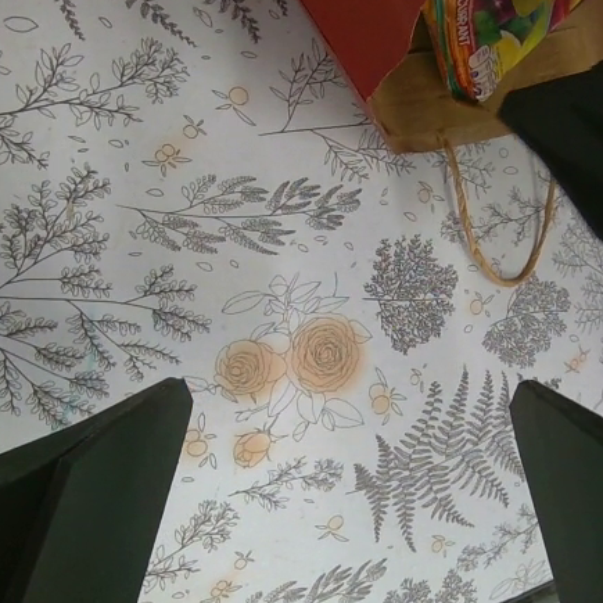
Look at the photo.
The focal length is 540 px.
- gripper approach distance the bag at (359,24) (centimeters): 10.1
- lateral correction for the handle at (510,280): right
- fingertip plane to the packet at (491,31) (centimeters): 18.6
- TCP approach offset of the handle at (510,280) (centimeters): 14.6
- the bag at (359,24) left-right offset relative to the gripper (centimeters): right: 0.3
